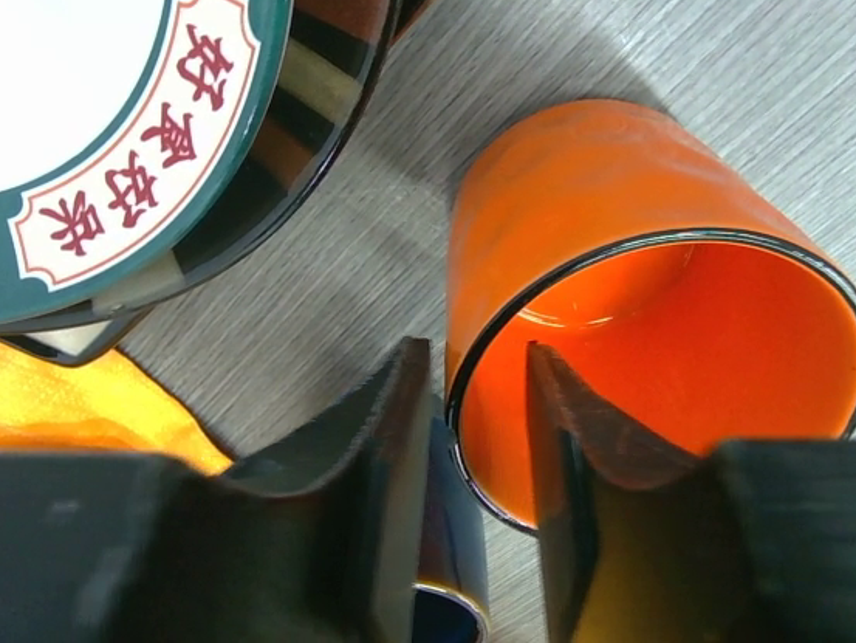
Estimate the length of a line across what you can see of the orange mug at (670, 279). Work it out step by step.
True span ≈ 6.9 cm
Endpoints: (448, 347), (807, 238)
Apparent span = sqrt((807 - 448)^2 + (347 - 238)^2) = 375 px
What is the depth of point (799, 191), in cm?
19.4
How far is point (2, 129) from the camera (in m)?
0.135
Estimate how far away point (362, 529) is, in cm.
5.8
